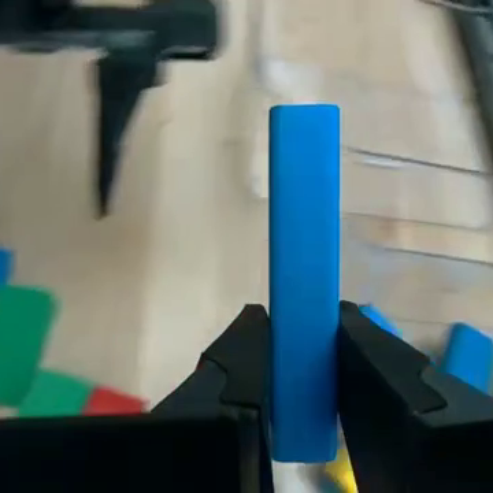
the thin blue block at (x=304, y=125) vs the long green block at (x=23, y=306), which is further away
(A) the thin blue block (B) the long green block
B
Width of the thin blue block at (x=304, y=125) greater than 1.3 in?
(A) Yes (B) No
B
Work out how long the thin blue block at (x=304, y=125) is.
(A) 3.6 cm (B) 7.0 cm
B
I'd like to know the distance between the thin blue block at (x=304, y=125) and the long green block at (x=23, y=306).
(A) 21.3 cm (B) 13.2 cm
A
